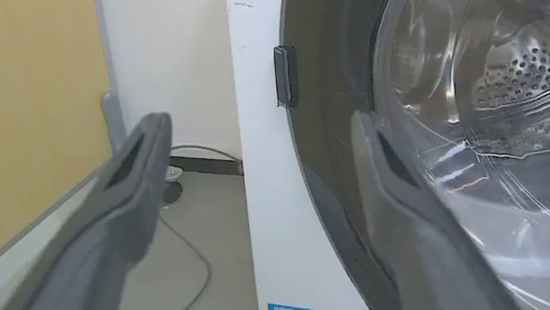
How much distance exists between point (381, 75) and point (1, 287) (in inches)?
33.81

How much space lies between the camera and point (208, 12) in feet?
3.331

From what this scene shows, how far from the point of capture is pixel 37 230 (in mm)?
988

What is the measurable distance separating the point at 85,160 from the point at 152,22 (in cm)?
36.5

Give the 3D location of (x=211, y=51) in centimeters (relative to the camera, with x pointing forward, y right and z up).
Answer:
(106.3, -15.1, 24.4)

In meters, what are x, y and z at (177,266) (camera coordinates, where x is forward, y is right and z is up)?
(0.942, -0.195, -0.219)

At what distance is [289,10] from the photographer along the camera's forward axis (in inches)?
15.94

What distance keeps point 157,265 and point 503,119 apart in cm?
71.7

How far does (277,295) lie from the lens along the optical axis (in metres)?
0.622

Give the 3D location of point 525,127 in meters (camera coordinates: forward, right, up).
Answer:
(0.477, 0.260, 0.028)

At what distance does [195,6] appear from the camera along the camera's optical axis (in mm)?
1013

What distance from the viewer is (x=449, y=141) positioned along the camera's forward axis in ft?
1.633

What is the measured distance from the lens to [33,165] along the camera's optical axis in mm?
949

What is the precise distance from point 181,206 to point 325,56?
785mm

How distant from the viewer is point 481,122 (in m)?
0.485

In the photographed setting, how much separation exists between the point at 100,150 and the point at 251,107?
0.774m

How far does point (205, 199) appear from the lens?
1.146 meters

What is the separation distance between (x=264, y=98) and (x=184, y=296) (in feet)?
1.723
